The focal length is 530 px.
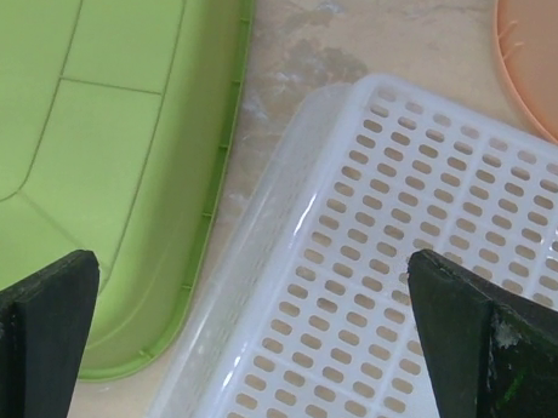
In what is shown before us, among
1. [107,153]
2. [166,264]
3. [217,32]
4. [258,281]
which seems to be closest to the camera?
[258,281]

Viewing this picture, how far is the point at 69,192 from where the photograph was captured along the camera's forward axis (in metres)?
0.29

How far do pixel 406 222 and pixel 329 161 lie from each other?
0.05 meters

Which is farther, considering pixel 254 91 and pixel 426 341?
pixel 254 91

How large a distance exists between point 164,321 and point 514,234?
214mm

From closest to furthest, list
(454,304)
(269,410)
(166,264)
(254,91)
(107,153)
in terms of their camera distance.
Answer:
(454,304) < (269,410) < (107,153) < (166,264) < (254,91)

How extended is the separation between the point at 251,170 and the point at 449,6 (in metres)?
0.20

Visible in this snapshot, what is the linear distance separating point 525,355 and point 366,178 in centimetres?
18.8

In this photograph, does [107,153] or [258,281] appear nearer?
[258,281]

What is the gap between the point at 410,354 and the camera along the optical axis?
25.1 centimetres

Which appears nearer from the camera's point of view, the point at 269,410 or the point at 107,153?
the point at 269,410

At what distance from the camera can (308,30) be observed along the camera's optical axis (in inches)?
15.87

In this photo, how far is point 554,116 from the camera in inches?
14.16

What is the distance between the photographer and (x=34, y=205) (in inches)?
11.26

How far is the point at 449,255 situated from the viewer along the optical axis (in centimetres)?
26.3

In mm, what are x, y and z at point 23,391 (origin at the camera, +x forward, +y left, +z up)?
(100, 50, -36)

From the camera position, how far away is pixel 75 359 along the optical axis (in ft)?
0.43

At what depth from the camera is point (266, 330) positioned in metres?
0.25

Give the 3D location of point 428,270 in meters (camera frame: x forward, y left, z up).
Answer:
(0.135, -0.038, -0.016)

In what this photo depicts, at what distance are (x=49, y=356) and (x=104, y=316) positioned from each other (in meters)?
0.17

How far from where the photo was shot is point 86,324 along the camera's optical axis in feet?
0.45

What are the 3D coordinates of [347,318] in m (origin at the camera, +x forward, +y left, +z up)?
(0.256, -0.033, -0.053)

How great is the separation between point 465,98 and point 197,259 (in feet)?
0.75
